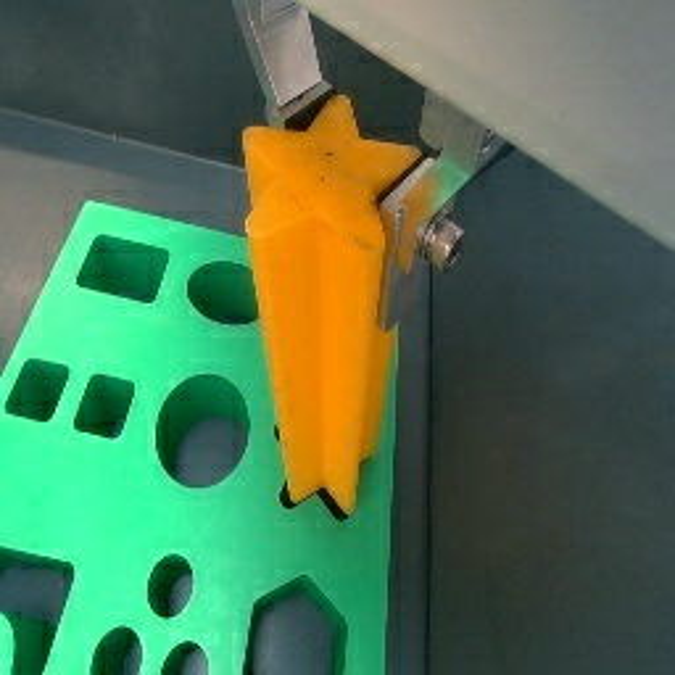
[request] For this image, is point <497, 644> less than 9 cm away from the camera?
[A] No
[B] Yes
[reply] [A] No
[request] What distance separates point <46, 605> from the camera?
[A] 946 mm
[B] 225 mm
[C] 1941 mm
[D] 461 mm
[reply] [B] 225 mm
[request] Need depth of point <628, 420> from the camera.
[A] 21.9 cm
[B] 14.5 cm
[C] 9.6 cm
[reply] [A] 21.9 cm
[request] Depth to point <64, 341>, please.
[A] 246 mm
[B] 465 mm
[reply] [A] 246 mm
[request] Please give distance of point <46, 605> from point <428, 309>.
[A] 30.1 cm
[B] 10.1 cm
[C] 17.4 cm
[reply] [A] 30.1 cm
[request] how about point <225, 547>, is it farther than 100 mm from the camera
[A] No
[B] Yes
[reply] [B] Yes
